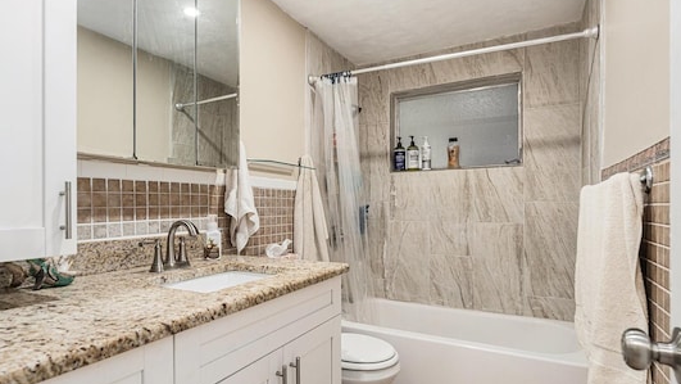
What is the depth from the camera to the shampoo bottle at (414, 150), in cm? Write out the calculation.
Edges: (413, 135), (412, 170)
Real size across the view: about 27.7 cm
Size in pixels = sqrt((413 - 412)^2 + (170 - 135)^2) = 35 px
Focal length: about 380 px
Distance = focal length * real size / size in pixels = 380 * 27.7 / 35 = 300.7 cm
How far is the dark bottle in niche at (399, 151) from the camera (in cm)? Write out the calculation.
Edges: (398, 136), (398, 171)
Real size across the view: about 28.2 cm
Size in pixels = 171 - 136 = 35 px
Distance = focal length * real size / size in pixels = 380 * 28.2 / 35 = 306.2 cm
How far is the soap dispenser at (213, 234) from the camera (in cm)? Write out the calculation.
Edges: (213, 214), (213, 259)
Real size across the view: about 20.6 cm
Size in pixels = 259 - 214 = 45 px
Distance = focal length * real size / size in pixels = 380 * 20.6 / 45 = 174.0 cm
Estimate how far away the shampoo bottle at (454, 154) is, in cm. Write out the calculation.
Edges: (453, 137), (453, 169)
Real size across the view: about 24.2 cm
Size in pixels = 169 - 137 = 32 px
Distance = focal length * real size / size in pixels = 380 * 24.2 / 32 = 287.4 cm
